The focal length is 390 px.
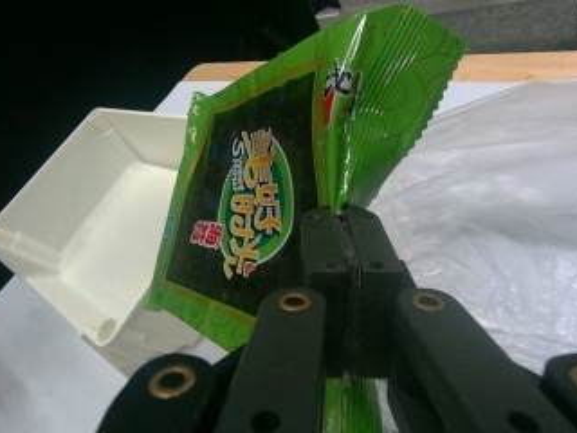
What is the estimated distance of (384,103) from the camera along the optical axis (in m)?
0.111

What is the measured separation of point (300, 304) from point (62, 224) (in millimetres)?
486

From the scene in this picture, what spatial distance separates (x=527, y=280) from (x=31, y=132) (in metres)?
1.216

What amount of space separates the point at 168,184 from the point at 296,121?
34.6 centimetres

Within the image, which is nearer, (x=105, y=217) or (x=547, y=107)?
(x=547, y=107)

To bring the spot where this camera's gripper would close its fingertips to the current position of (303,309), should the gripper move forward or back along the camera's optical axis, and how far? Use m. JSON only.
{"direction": "back", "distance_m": 0.041}

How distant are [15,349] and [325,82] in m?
0.461

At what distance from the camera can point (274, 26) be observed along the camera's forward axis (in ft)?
4.683

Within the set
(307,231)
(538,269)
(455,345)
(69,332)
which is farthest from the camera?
(69,332)

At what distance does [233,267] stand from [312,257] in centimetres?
9.2

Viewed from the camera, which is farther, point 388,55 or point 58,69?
point 58,69

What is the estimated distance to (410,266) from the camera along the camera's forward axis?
26.1cm

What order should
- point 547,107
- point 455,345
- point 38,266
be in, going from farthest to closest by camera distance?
point 38,266, point 547,107, point 455,345

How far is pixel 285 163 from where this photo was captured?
14.6 centimetres

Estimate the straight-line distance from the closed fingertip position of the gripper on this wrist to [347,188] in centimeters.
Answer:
1.7

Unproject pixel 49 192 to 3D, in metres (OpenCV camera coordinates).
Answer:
(-0.276, -0.028, 0.462)

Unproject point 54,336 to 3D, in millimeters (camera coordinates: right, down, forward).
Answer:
(-235, 121, 402)

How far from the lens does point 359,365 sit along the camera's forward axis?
0.269ft

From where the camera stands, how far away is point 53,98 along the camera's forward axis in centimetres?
108.0

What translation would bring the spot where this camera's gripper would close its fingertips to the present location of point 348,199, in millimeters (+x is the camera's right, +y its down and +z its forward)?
(5, -14, 3)

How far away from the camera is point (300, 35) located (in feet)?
4.598

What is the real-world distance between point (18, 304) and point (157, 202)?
20.5 centimetres

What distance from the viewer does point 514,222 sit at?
9.53 inches

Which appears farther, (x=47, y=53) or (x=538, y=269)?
(x=47, y=53)

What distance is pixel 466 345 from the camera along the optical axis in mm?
60

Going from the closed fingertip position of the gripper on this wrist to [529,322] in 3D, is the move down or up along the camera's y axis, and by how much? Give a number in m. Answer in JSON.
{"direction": "down", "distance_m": 0.051}

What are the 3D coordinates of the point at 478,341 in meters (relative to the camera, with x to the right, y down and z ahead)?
(0.030, 0.020, 0.061)
